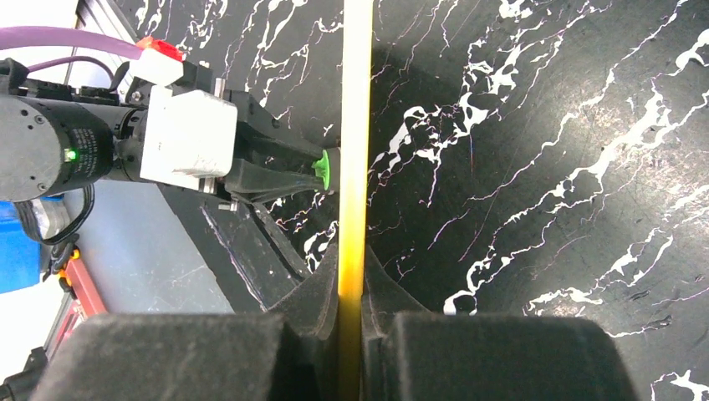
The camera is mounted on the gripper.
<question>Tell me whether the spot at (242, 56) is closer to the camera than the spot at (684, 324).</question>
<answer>no</answer>
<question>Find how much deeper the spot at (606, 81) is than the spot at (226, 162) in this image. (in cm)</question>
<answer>5.0 centimeters</answer>
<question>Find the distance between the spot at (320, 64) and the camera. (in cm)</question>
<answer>37.8 centimeters</answer>
